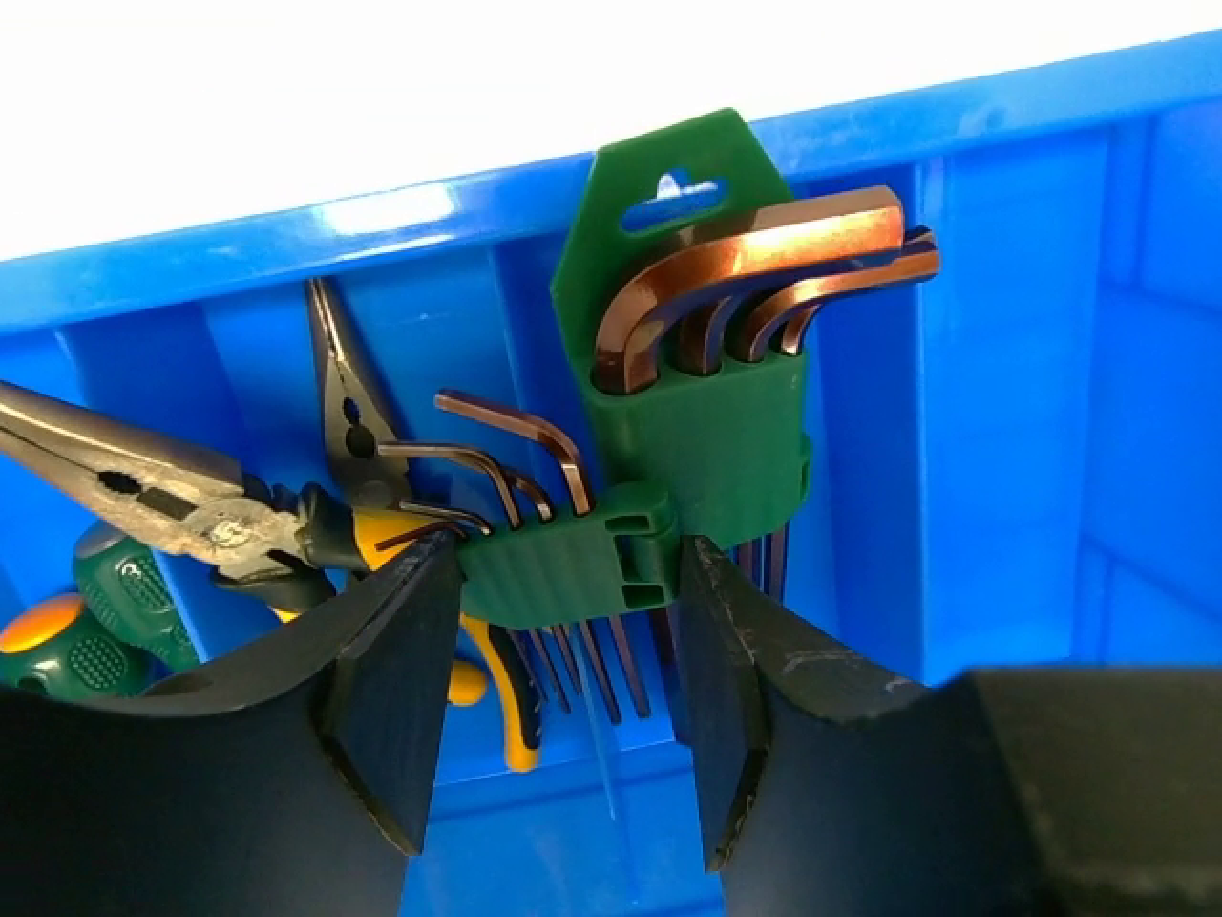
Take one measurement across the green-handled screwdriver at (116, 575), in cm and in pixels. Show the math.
Physical size ~ 3.6 cm
Edge pixels: (93, 525), (153, 653)
Size in the image = sqrt((153 - 93)**2 + (653 - 525)**2) = 141 px
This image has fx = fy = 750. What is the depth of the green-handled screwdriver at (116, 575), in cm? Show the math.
Depth = focal length * physical size / size in the image = 750 * 3.6 / 141 = 19.1 cm
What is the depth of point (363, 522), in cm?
17.0
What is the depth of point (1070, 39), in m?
0.187
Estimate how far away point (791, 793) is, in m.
0.064
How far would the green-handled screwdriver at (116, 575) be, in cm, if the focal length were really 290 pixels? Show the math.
Depth = focal length * physical size / size in the image = 290 * 3.6 / 141 = 7.4 cm
